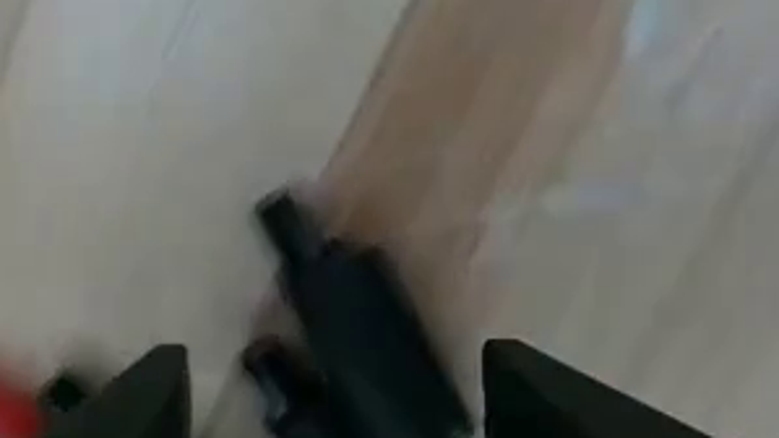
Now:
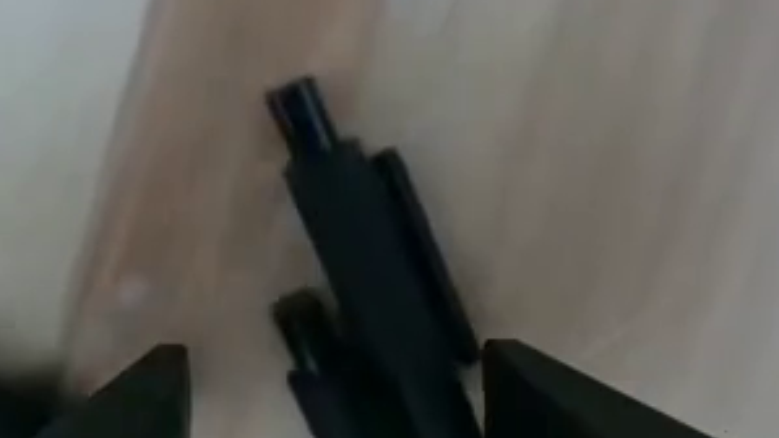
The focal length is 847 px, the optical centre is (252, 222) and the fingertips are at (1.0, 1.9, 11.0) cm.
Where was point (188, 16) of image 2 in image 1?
[425, 53]
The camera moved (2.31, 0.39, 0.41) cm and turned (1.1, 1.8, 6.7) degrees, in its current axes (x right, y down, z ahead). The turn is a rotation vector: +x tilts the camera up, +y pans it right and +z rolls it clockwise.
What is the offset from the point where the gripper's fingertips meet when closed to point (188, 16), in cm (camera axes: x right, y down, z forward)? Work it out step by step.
Same point in image 1: (425, 53)
Lens distortion: small
With the camera's turn undone = (425, 53) rotated by (-1.1, -1.8, -6.7) degrees = (377, 53)
Disparity in x = 377 − 188 = 189 px
Pixels from centre = 377 − 252 = 125 px
Depth = (focal length × move right − pixels from centre × move ahead) ÷ disparity = (847 × 2.31 − 125 × 0.41) ÷ 189 = (1956.57 − 51.25) ÷ 189 = 1905.32 ÷ 189 = 10.1 cm
Right of the camera = (x − centre x) × depth ÷ focal length = (188 − 252) × 10.1 ÷ 847 = -0.8 cm
Down from the camera = (y − centre y) × depth ÷ focal length = (16 − 222) × 10.1 ÷ 847 = -2.5 cm
Offset = (right, down, depth) − fingertips = (-0.8, -2.5, 10.1) − (1.0, 1.9, 11.0) = (-1.8, -4.4, -0.9) cm
Would the fingertips close on that exact spot? no
